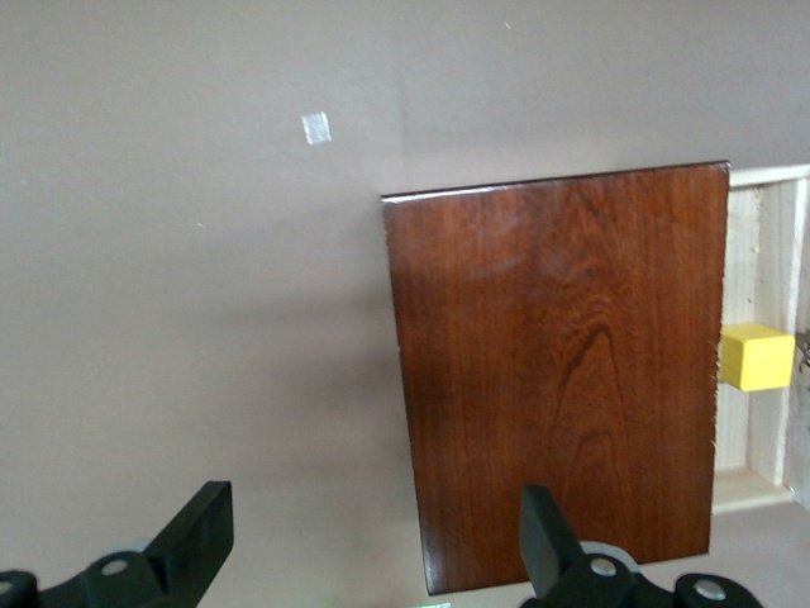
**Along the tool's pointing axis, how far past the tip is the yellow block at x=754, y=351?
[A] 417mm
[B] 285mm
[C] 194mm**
B

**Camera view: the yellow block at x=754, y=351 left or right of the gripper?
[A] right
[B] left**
A

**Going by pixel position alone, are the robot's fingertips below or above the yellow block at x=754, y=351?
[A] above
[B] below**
B

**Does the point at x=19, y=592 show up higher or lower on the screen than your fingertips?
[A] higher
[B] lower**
B

